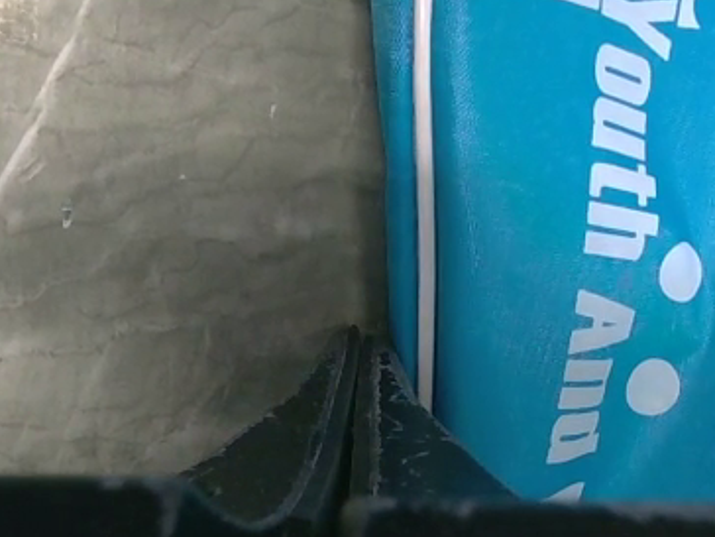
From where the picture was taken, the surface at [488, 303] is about 14.1 centimeters away.
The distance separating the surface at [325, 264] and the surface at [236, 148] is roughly 2.8 centimeters.
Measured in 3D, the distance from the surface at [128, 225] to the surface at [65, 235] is 1.0 centimeters.
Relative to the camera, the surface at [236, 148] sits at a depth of 14.0 centimeters.
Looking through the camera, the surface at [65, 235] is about 13.1 centimeters away.
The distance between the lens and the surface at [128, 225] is 13.5 centimeters.
